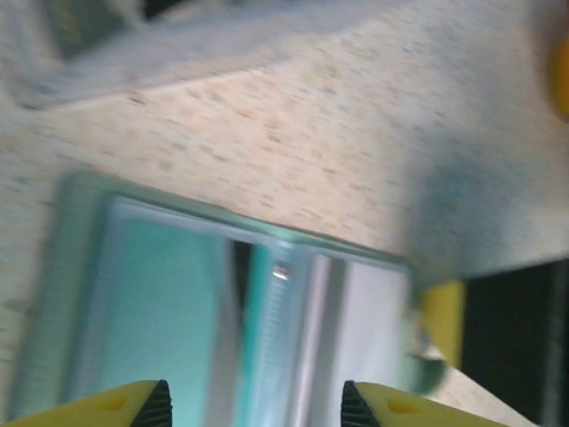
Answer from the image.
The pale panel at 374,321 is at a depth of 7.7 inches.
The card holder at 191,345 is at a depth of 5.6 inches.
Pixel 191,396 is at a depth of 5.6 inches.
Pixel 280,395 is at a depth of 6.5 inches.
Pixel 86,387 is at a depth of 4.8 inches.
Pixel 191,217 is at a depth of 5.9 inches.
